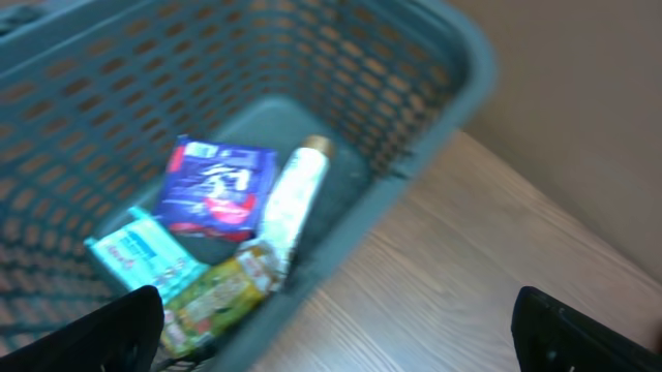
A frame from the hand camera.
Compute the depth of point (477,186) in camera coordinates. 22.1 in
How far is point (574,146) from me, looking through this camera? 19.6 in
I'm wondering how far point (259,283) is from point (574,146). 19.4 in
From the camera, how far is point (531,181)? 22.6 in
Depth of point (259,283) from the viewer? 14.9 in
